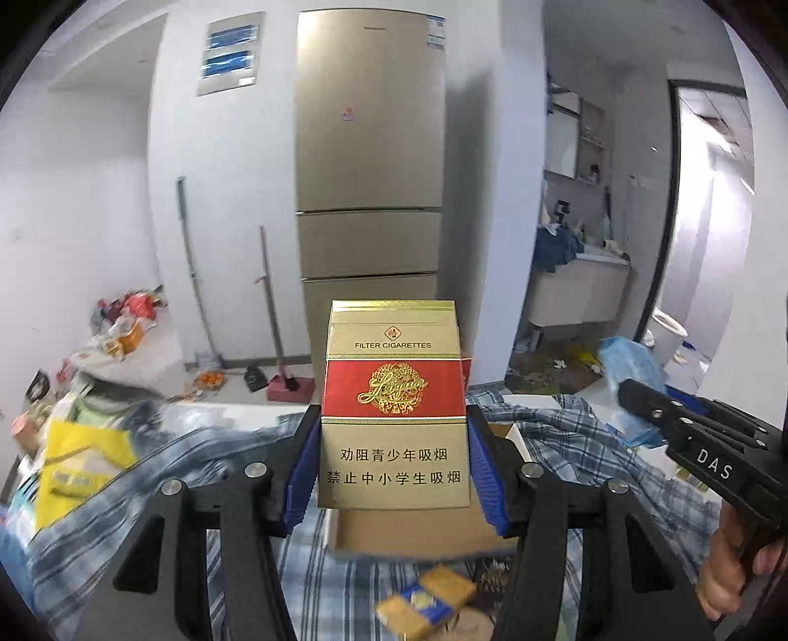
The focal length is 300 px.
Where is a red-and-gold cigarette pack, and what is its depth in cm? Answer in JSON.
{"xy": [395, 439], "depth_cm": 10.4}
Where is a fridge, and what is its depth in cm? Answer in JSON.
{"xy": [370, 85], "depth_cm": 76.1}
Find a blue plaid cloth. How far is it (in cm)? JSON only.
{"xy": [310, 586], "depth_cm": 22.1}
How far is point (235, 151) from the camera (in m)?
1.155
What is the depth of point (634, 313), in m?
1.544
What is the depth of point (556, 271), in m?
1.298
